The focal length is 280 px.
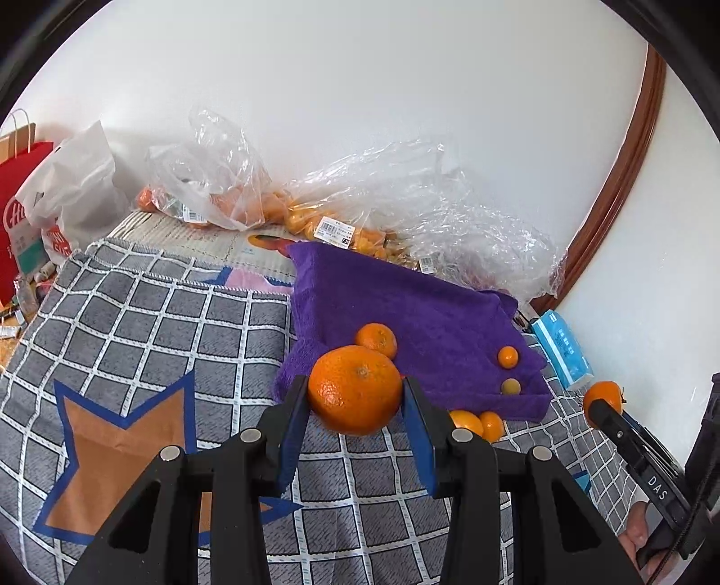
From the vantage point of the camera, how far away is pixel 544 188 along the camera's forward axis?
48.2cm

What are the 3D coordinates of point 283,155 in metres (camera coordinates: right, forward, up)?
(-0.122, 0.404, 0.267)

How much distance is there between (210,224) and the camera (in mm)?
342

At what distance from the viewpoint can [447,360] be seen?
1.055 ft

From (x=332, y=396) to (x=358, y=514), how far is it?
12.3cm

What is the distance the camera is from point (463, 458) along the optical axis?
65mm

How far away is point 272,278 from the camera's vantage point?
1.024ft

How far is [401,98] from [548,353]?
531 mm

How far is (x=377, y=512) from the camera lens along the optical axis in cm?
16.0

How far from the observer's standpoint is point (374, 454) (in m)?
0.20

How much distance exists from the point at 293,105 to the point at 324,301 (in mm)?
339

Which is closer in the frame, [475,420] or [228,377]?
[228,377]

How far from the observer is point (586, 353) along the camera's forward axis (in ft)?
1.77

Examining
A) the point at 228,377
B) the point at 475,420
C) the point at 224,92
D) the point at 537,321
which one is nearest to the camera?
the point at 228,377

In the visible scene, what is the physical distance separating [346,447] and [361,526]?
65mm

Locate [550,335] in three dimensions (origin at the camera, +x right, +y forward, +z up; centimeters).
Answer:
(37.5, 43.9, -4.2)

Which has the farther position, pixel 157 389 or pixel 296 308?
pixel 296 308

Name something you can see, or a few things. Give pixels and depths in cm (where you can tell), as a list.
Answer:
- stemless mandarin (354, 389): 9.8 cm
- red paper bag (29, 166)
